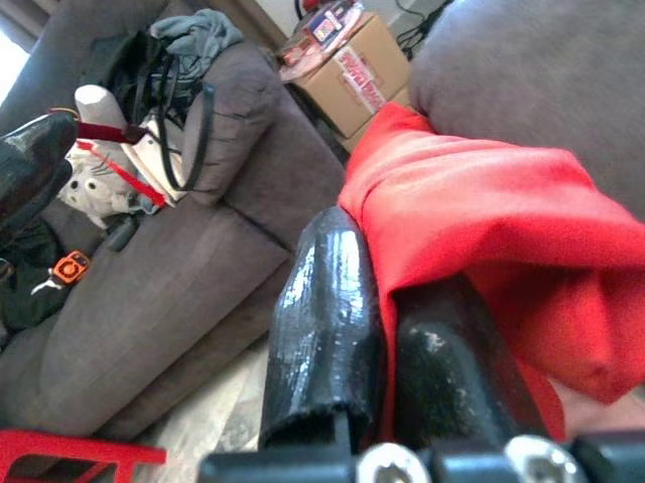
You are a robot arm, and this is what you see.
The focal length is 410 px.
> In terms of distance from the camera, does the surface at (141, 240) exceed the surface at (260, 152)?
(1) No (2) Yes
2
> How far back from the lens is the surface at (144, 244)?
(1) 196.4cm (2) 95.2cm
2
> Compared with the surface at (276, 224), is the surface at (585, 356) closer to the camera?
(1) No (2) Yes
2
